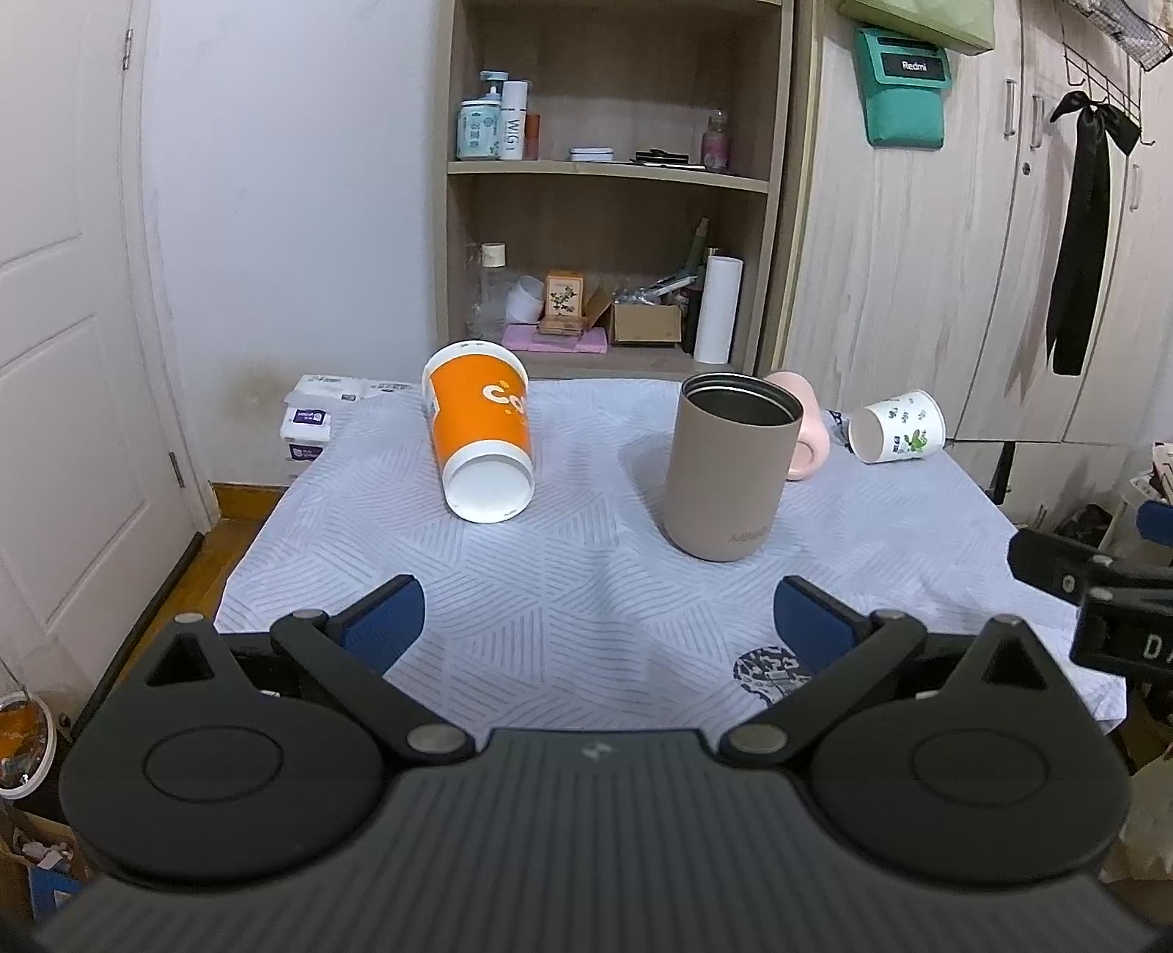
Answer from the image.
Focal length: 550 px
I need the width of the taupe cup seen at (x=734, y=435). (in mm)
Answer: The taupe cup seen at (x=734, y=435): about 69 mm.
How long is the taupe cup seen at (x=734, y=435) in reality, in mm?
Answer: 117 mm, roughly.
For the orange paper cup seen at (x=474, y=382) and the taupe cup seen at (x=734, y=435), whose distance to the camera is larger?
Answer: The orange paper cup is more distant.
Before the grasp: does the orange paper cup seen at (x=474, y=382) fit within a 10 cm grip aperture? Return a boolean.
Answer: True
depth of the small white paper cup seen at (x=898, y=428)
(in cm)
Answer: It's about 43.2 cm away.
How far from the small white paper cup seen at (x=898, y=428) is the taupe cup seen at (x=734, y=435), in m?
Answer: approx 0.245 m
